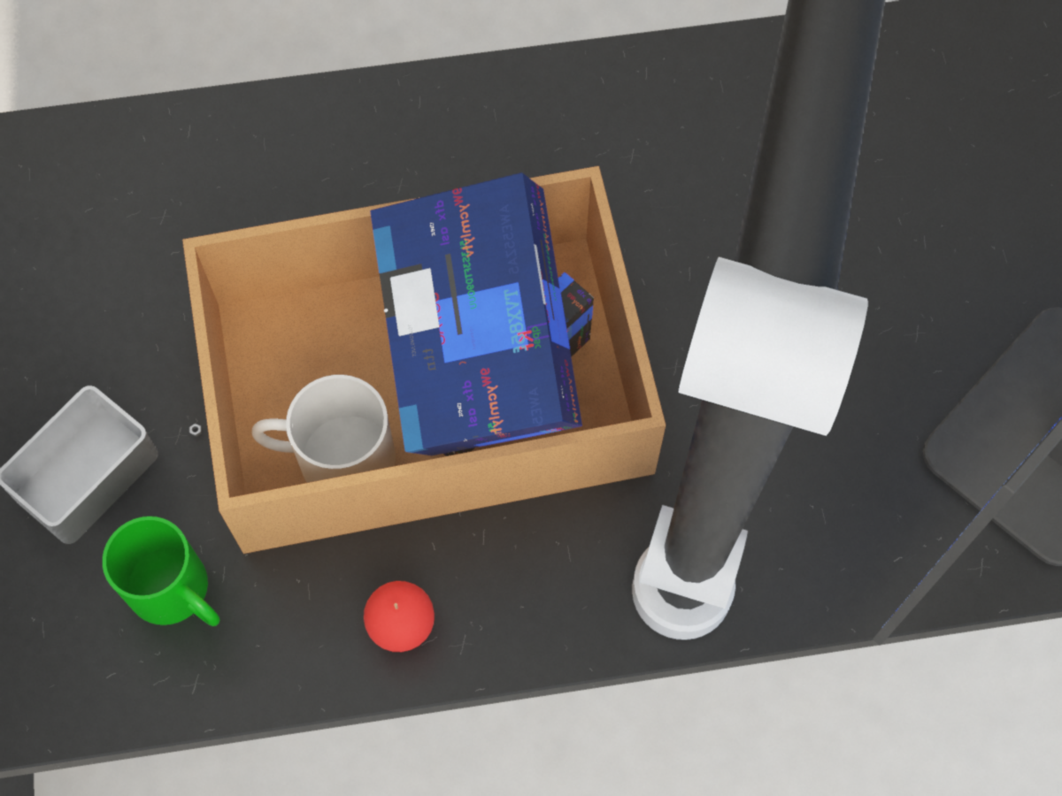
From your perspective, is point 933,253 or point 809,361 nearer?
point 809,361

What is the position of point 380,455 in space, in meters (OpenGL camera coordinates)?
(-0.131, -0.050, -1.348)

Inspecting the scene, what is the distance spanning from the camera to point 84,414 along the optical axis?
1422mm

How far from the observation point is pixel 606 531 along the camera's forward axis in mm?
1398

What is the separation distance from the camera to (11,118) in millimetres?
1567

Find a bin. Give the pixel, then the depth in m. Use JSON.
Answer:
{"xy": [78, 464], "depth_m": 1.419}

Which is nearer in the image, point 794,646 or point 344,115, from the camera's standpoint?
point 794,646

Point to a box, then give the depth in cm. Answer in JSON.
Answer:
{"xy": [474, 317], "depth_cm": 127.5}

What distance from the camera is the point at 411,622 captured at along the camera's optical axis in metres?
1.312

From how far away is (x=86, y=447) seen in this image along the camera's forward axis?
4.675ft

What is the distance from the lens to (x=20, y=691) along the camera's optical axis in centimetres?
134.0

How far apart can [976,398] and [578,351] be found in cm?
37.4

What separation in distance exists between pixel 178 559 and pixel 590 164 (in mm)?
559

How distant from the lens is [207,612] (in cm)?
130.1

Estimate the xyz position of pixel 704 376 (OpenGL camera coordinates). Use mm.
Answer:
(80, 10, -717)

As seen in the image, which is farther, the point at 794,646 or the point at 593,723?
the point at 593,723

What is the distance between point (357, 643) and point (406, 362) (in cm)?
25.9

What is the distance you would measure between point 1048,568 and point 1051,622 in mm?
745

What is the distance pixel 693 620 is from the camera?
1331 mm
